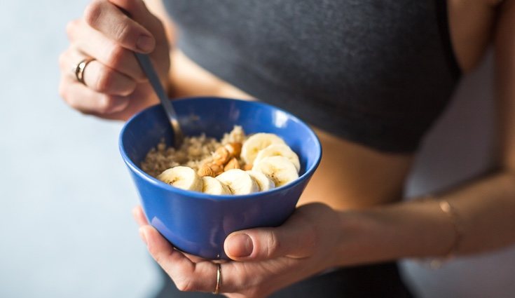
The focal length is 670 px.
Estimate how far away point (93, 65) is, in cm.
49.9
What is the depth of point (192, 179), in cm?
44.1
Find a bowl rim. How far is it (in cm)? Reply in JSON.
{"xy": [209, 195], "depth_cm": 40.9}
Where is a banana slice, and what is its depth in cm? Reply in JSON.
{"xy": [277, 170], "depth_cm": 46.9}
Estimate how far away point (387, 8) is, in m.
0.536
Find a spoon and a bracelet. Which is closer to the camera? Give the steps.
Spoon: at (161, 97), depth ≈ 50.0 cm
Bracelet: at (457, 233), depth ≈ 60.9 cm
Depths: 50.0 < 60.9
Answer: spoon
